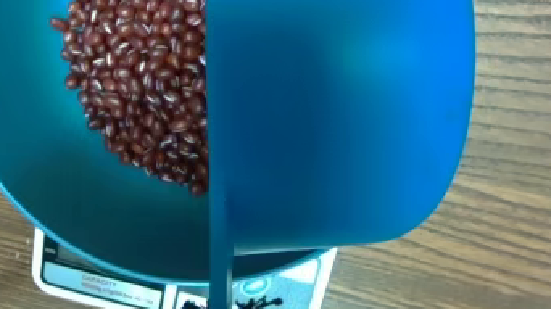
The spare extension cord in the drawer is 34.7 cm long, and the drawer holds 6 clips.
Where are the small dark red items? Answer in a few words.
In the teal bowl
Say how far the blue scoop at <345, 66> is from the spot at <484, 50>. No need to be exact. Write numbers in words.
twenty centimetres
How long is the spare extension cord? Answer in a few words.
34.7 cm
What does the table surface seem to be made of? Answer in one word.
Wood
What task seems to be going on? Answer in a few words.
Scooping or weighing beans
